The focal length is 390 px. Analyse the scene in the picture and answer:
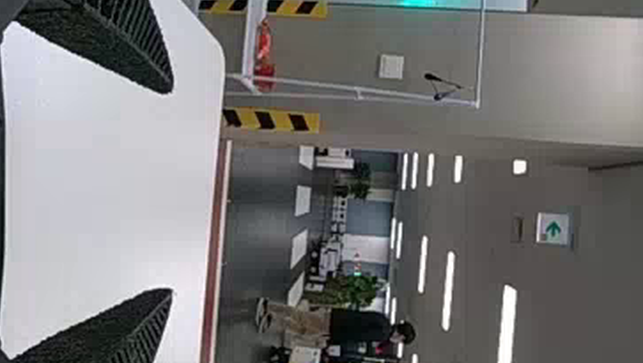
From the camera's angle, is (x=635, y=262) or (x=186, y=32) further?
(x=635, y=262)

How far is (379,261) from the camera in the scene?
11082 millimetres

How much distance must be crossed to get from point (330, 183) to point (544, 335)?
27.712 feet

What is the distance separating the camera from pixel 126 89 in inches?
15.15

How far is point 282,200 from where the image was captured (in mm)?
5523

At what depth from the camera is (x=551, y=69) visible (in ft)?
6.457

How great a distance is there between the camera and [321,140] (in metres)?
2.471

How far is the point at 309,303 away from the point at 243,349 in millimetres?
4418

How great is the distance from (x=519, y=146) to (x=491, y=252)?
277.1 centimetres

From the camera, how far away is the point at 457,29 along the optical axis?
2.024 m

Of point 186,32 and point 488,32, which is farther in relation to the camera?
point 488,32

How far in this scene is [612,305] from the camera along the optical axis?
2.367 metres

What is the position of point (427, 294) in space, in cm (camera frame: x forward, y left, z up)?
(784.1, -219.6, -234.7)

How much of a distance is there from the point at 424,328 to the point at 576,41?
7.172 metres

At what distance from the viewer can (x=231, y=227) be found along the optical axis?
3390 mm

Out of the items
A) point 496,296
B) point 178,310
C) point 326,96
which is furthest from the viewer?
point 496,296

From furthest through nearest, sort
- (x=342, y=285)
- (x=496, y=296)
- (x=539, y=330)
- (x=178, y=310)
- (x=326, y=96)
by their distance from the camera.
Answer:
(x=342, y=285)
(x=496, y=296)
(x=539, y=330)
(x=326, y=96)
(x=178, y=310)

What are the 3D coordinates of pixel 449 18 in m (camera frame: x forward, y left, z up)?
(2.034, -0.676, 0.864)

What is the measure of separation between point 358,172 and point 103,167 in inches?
434.22

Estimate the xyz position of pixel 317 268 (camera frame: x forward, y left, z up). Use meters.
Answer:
(9.410, 0.086, -2.140)

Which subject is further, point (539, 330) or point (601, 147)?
point (539, 330)

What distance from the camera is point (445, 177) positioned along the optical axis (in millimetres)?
7120

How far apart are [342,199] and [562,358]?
8.559 m
